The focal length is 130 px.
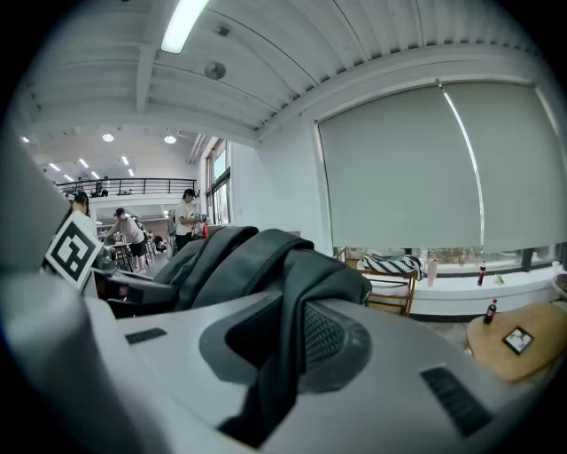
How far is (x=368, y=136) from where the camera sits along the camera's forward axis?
4.127 feet

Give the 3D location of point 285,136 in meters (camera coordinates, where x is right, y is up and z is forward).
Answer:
(-0.012, 1.380, 1.835)

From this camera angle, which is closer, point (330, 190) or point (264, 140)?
point (330, 190)

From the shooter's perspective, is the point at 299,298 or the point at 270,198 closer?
the point at 299,298

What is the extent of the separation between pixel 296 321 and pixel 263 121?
2.643 m

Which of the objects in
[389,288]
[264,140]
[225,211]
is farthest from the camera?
[225,211]

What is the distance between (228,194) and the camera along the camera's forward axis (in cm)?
374.9

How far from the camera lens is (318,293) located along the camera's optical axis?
9.9cm

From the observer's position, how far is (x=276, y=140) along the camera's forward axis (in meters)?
1.958

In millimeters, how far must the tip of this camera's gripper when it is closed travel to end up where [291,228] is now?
1825

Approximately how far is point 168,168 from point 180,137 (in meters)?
1.565

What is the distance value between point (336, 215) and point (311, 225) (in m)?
0.351

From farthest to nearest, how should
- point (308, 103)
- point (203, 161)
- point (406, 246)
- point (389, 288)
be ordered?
point (203, 161) > point (308, 103) > point (406, 246) > point (389, 288)

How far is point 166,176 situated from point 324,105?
6.932 metres

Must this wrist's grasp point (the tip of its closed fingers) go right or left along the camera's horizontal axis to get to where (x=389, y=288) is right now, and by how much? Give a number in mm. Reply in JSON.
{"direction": "right", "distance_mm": 972}

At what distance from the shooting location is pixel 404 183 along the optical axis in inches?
42.93

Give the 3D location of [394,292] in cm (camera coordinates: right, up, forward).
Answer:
(95.3, -57.7, 92.1)

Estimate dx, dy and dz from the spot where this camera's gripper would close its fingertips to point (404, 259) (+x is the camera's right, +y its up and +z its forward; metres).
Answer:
(0.935, -0.204, 0.732)

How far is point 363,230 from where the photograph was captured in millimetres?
1447

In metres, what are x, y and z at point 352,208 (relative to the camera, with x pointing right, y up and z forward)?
(0.795, 0.217, 1.520)

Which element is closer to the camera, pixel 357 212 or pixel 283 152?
pixel 357 212

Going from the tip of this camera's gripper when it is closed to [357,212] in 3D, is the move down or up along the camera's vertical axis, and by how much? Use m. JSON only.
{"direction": "up", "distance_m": 0.224}

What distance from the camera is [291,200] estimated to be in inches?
74.22

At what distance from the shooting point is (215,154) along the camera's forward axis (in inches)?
185.09

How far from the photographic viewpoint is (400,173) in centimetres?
110.1

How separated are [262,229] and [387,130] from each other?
7.608 feet

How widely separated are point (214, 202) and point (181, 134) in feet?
10.940
